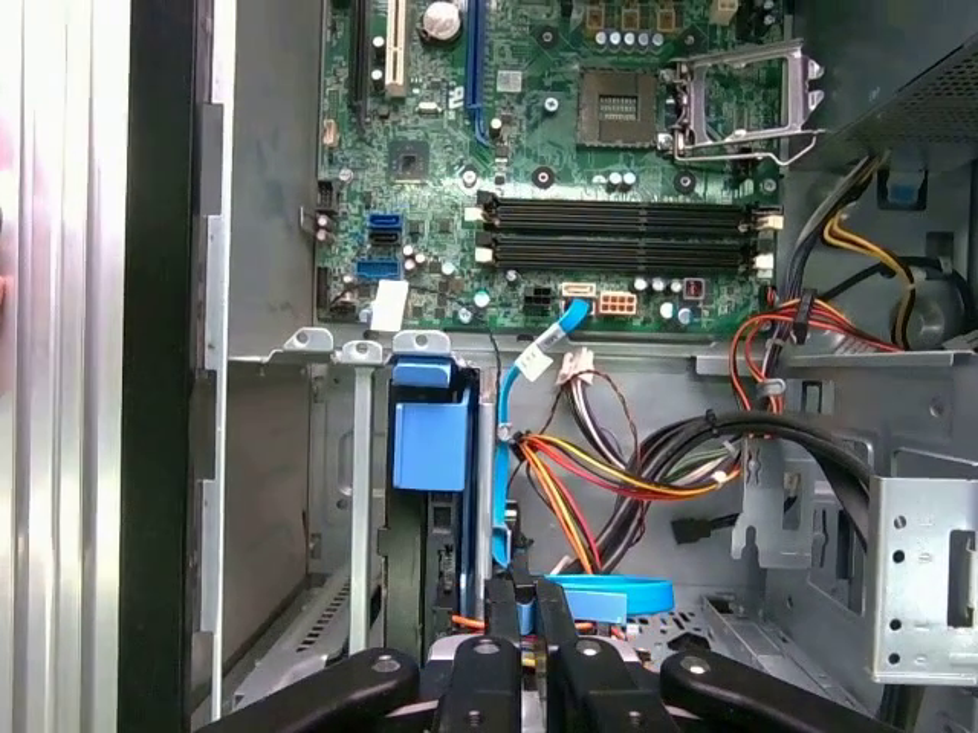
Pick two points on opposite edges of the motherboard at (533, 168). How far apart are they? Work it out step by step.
Actual span: about 24.3 cm
Edge pixels: (318, 168), (778, 168)
Apparent span = 778 - 318 = 460 px
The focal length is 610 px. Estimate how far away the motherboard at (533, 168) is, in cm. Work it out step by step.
Depth = focal length * actual span / apparent span = 610 * 24.3 / 460 = 32.2 cm
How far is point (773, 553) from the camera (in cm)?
27.8
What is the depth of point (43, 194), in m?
0.344
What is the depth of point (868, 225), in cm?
32.7
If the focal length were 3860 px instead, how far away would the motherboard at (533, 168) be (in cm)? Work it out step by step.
Depth = focal length * actual span / apparent span = 3860 * 24.3 / 460 = 203.9 cm
